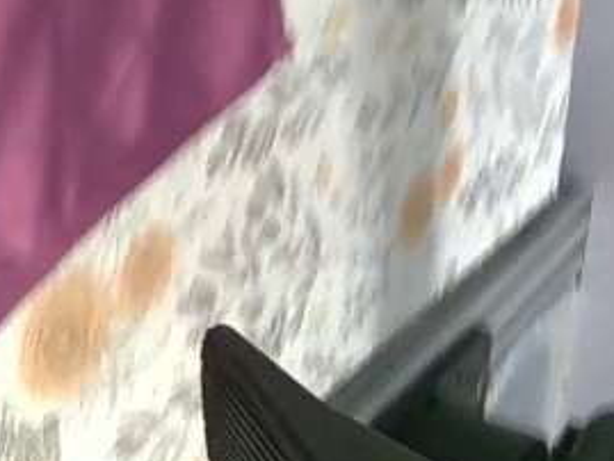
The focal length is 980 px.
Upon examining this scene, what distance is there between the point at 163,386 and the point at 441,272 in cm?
25.6

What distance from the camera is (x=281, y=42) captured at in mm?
375

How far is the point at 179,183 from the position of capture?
1.108ft

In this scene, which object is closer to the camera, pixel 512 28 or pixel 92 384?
pixel 92 384

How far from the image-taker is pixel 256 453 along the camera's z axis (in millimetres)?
102

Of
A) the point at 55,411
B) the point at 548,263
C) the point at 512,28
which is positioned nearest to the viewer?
the point at 55,411

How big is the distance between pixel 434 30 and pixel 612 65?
316 millimetres

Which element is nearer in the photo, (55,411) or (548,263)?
(55,411)

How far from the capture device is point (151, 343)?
0.34 meters

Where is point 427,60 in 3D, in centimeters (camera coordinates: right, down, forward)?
(5.5, -8.2, 49.7)

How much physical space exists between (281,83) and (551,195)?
15.00 inches

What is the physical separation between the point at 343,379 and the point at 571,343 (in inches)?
15.93

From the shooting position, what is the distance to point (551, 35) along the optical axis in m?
0.65

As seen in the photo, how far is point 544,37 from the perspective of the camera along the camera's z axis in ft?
2.10

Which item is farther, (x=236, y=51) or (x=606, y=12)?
(x=606, y=12)

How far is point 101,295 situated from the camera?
31.1 cm

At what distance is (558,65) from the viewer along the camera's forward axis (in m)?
0.67

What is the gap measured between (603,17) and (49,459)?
1.908 feet

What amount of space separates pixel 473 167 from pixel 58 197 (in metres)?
0.34

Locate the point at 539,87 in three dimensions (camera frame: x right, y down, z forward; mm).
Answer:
(137, -88, 651)

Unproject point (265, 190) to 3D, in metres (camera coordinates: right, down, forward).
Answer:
(-0.017, -0.016, 0.389)

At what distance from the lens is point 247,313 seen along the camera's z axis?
0.40m

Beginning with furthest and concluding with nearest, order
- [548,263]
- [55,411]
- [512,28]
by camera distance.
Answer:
[548,263] > [512,28] > [55,411]
